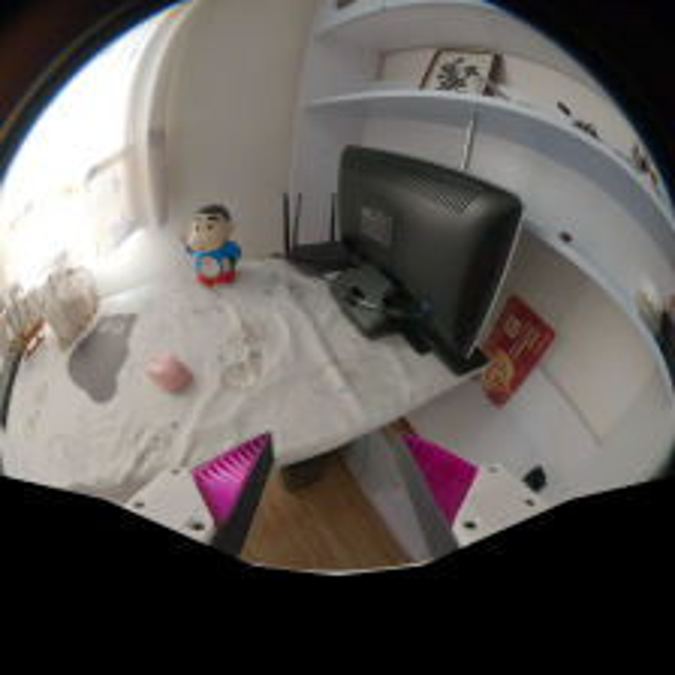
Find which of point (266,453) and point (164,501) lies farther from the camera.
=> Point (266,453)
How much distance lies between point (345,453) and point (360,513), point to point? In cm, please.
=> ~31.3 centimeters
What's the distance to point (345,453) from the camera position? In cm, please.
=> ~117.1 centimeters
